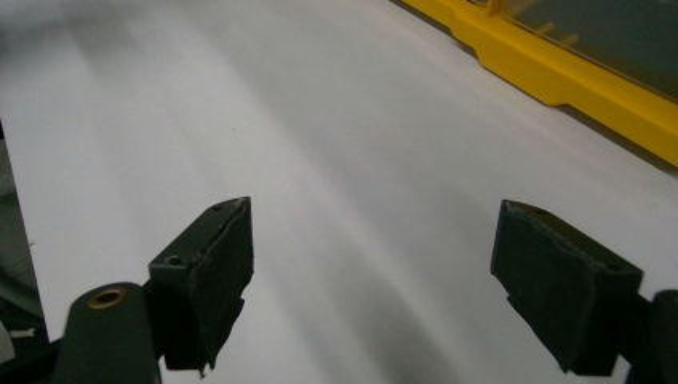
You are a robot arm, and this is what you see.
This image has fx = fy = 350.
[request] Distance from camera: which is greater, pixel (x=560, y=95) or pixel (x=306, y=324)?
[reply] Pixel (x=560, y=95) sits farther back.
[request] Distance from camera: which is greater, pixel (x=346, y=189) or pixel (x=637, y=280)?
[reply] Pixel (x=346, y=189) sits farther back.
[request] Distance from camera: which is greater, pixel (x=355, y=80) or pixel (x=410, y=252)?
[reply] Pixel (x=355, y=80) sits farther back.
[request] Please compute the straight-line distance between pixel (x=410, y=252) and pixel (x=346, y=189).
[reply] My estimate is 47 millimeters.
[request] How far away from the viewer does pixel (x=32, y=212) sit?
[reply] Pixel (x=32, y=212) sits about 209 millimeters away.
